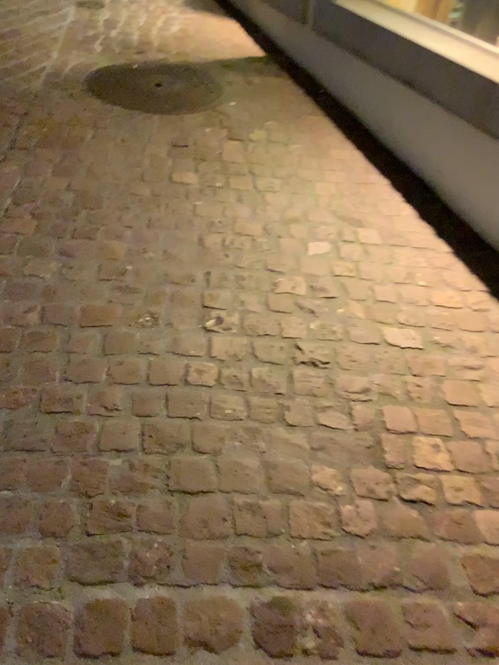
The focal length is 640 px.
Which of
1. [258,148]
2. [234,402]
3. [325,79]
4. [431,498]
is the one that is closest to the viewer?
[431,498]

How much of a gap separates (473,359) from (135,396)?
39.8 inches

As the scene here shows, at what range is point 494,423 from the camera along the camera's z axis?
68.0 inches

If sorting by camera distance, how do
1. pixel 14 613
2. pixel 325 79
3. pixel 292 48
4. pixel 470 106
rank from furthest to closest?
pixel 292 48 > pixel 325 79 > pixel 470 106 > pixel 14 613

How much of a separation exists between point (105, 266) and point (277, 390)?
2.39ft

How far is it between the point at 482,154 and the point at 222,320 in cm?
118

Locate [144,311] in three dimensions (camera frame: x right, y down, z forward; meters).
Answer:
(-0.31, -0.06, 1.89)

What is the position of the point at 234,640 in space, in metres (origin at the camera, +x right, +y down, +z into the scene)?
(-0.03, 0.57, 1.18)

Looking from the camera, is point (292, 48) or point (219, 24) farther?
point (219, 24)

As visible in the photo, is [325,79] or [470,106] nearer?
[470,106]

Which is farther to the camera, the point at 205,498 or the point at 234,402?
the point at 234,402

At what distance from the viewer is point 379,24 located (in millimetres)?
2884

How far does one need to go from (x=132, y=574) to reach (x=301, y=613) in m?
0.34

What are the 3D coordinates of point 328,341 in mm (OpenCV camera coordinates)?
(233, 27, 1883)

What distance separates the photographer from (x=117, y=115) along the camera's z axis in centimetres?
295

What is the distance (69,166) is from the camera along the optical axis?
2516 mm

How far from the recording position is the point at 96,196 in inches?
92.9

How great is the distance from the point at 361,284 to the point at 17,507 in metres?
1.28

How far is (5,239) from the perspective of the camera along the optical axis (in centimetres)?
210

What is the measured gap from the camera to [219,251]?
2172 millimetres

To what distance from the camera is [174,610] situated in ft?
3.97

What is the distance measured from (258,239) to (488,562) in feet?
4.25

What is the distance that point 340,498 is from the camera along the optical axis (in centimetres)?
146
